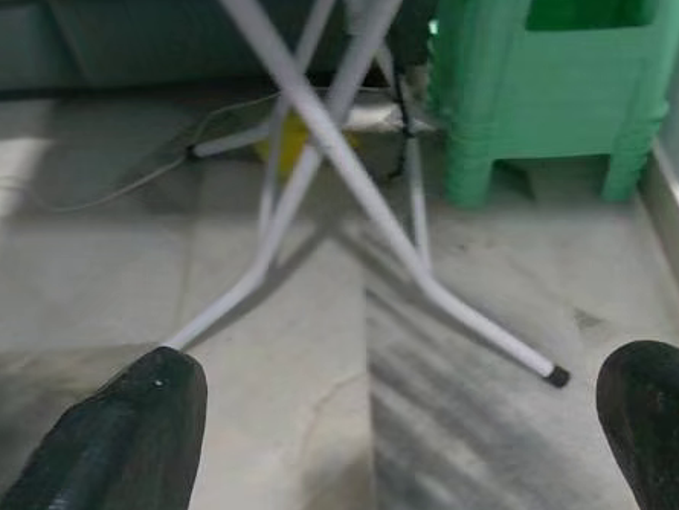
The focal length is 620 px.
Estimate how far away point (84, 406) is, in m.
0.075
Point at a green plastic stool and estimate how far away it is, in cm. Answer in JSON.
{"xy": [554, 66], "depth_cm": 91.1}
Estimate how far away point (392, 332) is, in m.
0.941
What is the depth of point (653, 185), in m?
1.048
